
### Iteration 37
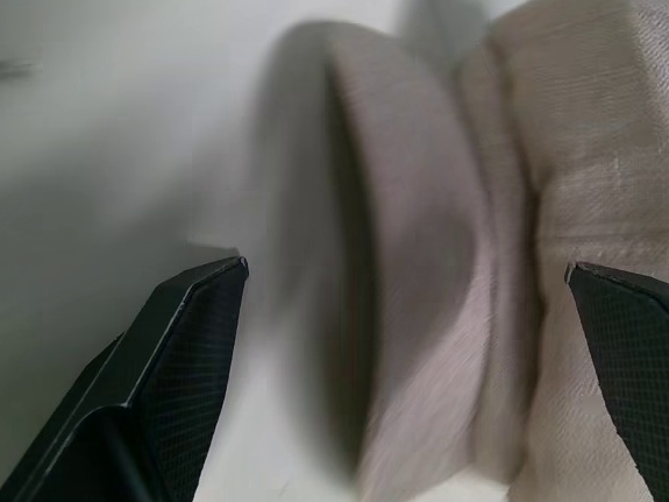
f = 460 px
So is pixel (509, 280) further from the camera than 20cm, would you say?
nope
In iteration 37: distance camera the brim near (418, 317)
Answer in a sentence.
The camera is 10.7cm from the brim near (418, 317).
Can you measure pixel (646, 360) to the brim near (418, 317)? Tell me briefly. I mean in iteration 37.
Straight line: 4.5cm.

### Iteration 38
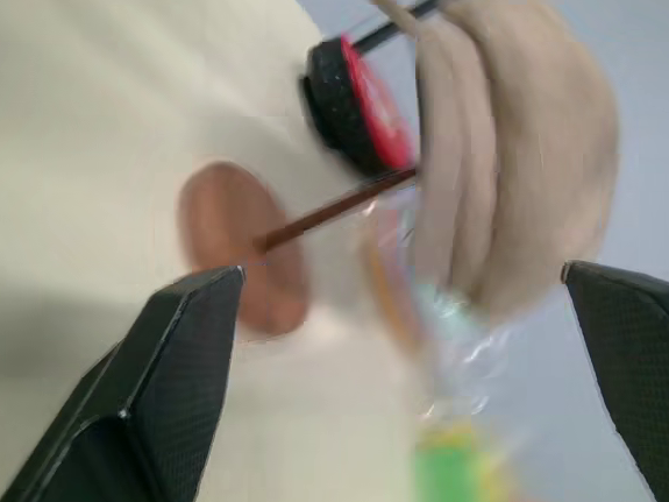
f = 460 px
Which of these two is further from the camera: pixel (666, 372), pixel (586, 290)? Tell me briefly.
Looks like pixel (586, 290).
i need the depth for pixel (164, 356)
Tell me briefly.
Looks like 6.4cm.
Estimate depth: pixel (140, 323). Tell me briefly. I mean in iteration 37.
Roughly 6.8cm from the viewpoint.
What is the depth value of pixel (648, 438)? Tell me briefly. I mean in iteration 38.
Somewhere near 7.5cm.
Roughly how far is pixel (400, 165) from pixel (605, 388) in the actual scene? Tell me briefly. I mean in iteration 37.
approx 6.5cm
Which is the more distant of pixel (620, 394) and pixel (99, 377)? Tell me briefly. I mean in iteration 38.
pixel (620, 394)
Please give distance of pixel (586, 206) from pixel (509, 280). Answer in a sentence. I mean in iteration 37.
That's roughly 2.8cm.
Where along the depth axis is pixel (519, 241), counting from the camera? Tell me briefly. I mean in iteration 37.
Around 12.8cm.
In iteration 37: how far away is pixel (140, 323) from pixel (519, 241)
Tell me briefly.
About 10.2cm, straight-line.
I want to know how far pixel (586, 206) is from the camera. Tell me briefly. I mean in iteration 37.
Maybe 12.0cm.
